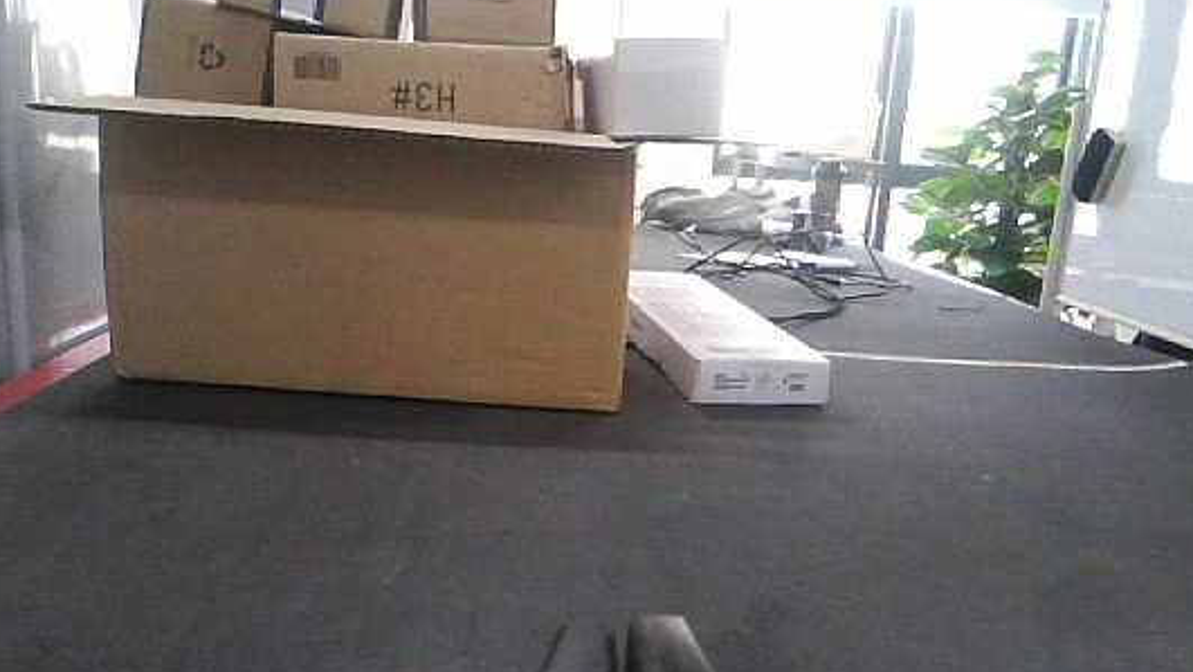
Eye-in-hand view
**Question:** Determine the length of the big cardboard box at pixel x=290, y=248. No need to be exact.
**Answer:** 441 mm.

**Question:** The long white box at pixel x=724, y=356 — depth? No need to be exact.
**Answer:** 1073 mm.

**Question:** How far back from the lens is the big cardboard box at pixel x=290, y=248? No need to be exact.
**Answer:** 945 mm.

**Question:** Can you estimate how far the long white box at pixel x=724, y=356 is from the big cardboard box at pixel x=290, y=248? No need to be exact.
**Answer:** 410 mm.

